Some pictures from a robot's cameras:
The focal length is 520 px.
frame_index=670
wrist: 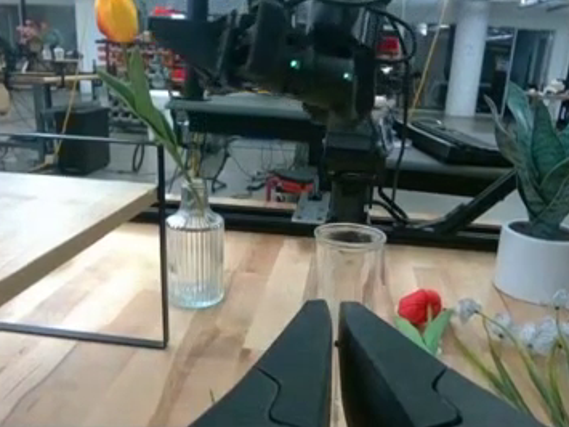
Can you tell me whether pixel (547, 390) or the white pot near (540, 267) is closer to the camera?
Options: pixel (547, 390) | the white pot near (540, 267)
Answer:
pixel (547, 390)
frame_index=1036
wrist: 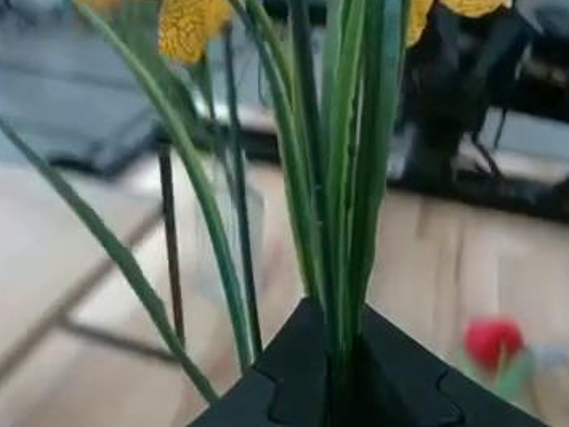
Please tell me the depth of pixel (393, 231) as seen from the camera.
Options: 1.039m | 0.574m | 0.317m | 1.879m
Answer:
0.574m
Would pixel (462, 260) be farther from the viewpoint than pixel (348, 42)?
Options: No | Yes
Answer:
Yes
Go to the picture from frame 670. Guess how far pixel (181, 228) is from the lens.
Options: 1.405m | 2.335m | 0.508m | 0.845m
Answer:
0.508m
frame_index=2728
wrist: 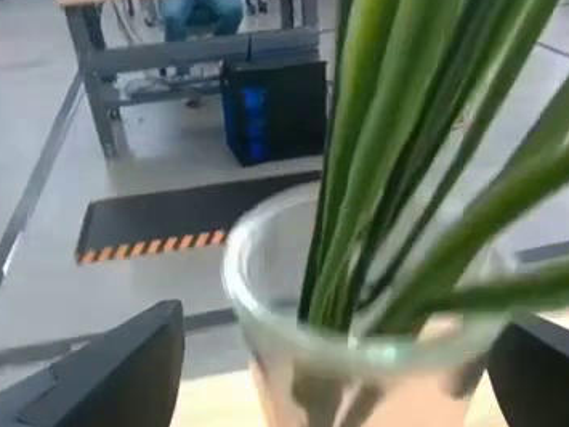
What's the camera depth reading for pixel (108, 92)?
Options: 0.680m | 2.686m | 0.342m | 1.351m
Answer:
2.686m
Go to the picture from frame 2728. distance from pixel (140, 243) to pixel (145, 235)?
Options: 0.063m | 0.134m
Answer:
0.063m
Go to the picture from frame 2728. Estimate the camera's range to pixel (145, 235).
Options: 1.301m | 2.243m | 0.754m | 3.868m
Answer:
2.243m
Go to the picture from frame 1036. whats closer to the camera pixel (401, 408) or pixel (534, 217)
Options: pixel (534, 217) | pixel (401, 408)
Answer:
pixel (401, 408)
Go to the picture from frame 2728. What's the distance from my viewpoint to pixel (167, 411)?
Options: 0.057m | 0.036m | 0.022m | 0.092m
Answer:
0.092m
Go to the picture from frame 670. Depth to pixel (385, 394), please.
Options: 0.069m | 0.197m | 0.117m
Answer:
0.069m
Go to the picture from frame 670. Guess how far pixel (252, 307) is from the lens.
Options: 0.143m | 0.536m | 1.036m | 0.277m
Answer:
0.536m
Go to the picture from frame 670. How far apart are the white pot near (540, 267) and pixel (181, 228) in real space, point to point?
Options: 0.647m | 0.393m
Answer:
0.393m
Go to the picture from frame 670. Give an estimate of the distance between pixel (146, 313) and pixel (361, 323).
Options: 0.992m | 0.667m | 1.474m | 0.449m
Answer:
0.449m
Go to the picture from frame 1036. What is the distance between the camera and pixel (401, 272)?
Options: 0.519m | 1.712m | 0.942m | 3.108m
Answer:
0.519m
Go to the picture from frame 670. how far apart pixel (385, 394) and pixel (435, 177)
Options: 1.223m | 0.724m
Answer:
0.724m
